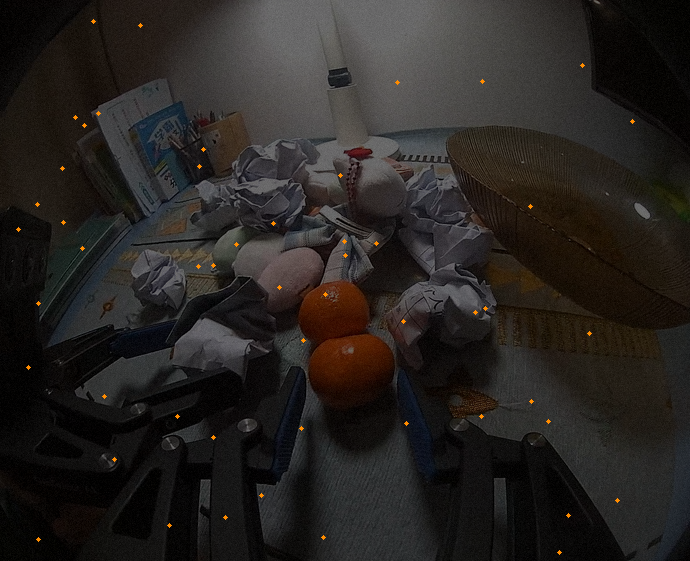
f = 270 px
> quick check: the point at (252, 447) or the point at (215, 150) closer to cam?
The point at (252, 447).
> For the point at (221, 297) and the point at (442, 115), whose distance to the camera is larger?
The point at (442, 115).
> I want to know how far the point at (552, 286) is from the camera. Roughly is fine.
5 inches.
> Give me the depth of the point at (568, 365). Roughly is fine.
5 inches.
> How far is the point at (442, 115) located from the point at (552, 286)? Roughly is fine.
15 inches.
